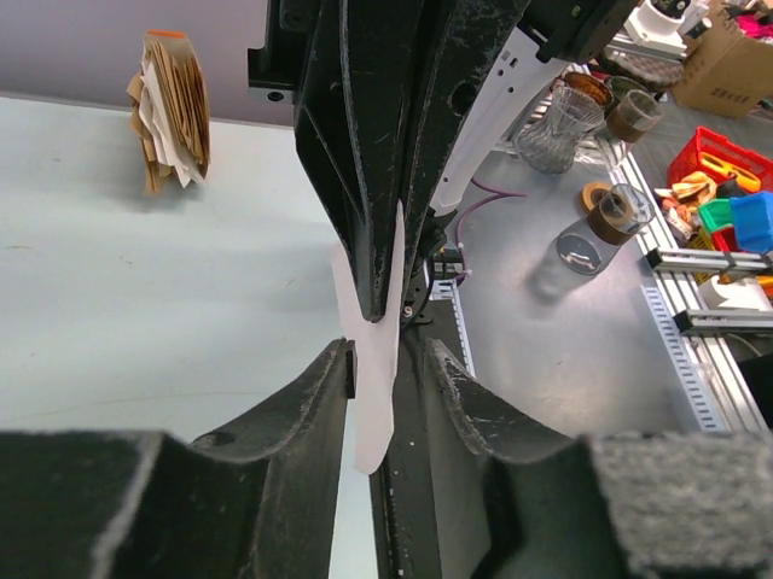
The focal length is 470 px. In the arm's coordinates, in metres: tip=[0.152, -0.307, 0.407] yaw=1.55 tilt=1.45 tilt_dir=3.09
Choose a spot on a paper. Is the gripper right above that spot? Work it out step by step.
Paper: at (377, 340)
Where the gripper would land: (361, 391)
Error right in the picture: about 0.003 m
Error up in the picture: about 0.015 m
Picture right, in the arm's axes = (cos(yaw), sin(yaw)) = (cos(1.55), sin(1.55)) = (0.021, 1.000)
Picture up, in the arm's axes = (-sin(yaw), cos(yaw)) = (-1.000, 0.021)
Move = error right * picture right + error up * picture up = 0.003 * (0.021, 1.000) + 0.015 * (-1.000, 0.021) = (-0.015, 0.003) m
Target = tip + move = (0.152, -0.307) + (-0.015, 0.003) = (0.137, -0.304) m
Distance to move = sqrt((-0.015)^2 + 0.003^2) = 0.015 m
Lined up (within 0.02 m)? 0.015 < 0.02, so yes
